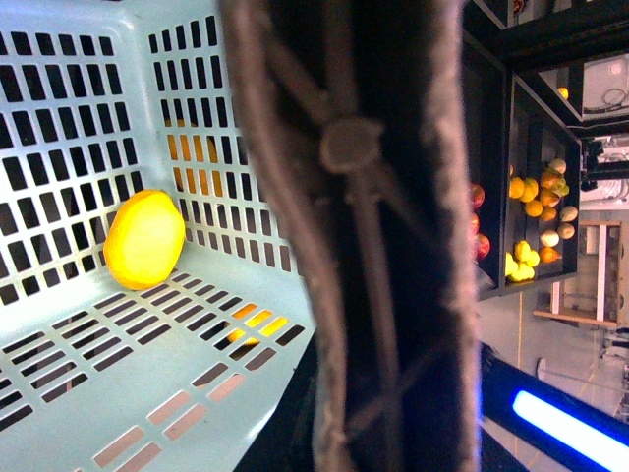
(1) I'm about to grab the lemon. How wide is it in cm? Number only.
Solution: 5.7
(2) distance from camera to the lemon in cm? Number only.
Solution: 29.8
